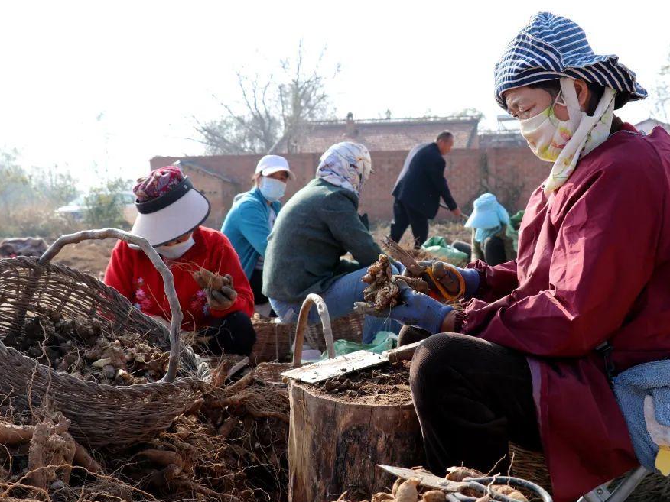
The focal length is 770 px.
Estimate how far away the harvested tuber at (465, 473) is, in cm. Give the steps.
Edge pixels: (446, 474), (484, 474)
Actual size ≈ 9.1 cm
Size in pixels = 484 - 446 = 38 px
Depth = focal length × actual size / size in pixels = 770 × 9.1 / 38 = 184.4 cm
